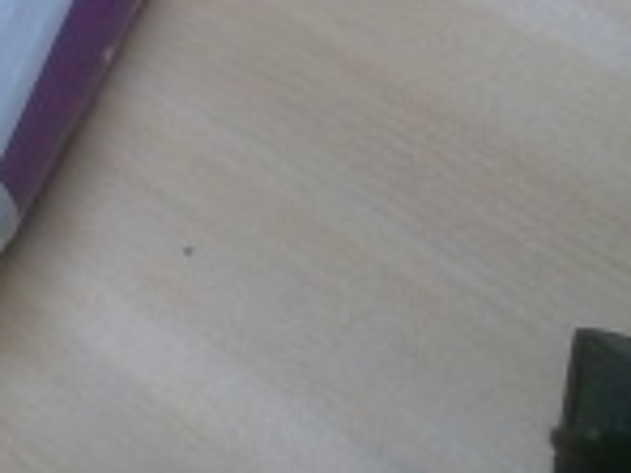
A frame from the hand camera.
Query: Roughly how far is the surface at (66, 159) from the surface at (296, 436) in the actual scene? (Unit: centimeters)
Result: Best guess: 5.9 cm.
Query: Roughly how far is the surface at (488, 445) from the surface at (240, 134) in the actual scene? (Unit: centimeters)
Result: Best guess: 6.3 cm.
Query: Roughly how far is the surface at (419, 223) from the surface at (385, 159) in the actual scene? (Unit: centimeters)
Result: Best guess: 1.3 cm.
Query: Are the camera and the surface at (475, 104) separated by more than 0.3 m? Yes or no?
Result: No.
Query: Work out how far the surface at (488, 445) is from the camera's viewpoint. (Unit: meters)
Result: 0.134 m from the camera.
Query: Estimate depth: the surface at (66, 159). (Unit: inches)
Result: The surface at (66, 159) sits about 5.9 in away.
